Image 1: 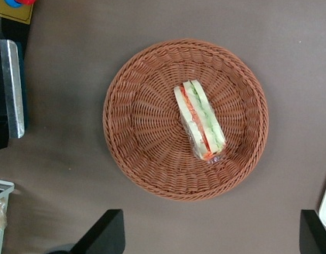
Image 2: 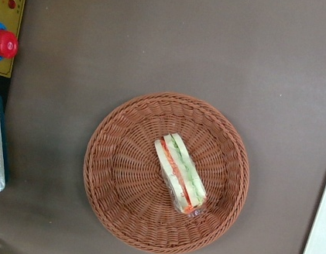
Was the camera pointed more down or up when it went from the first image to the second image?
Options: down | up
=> up
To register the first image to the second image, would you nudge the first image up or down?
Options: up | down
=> down
